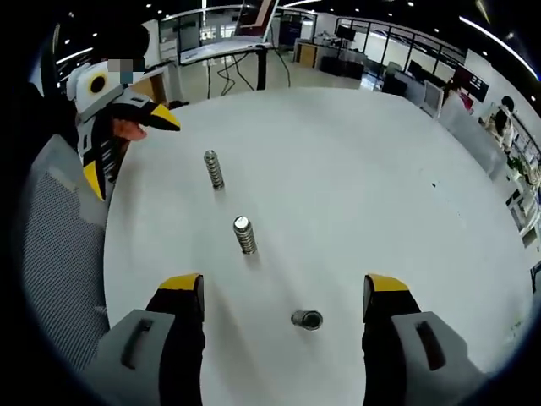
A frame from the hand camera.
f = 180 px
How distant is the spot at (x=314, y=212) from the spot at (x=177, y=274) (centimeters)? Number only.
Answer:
17.8
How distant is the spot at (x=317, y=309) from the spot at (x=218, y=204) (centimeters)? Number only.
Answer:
16.8
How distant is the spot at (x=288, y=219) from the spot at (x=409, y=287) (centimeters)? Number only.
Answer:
17.9
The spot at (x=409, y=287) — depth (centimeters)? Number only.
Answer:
15.5
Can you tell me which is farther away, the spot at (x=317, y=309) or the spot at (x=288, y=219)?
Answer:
spot at (x=288, y=219)
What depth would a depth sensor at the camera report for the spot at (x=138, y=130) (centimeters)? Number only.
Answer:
20.1
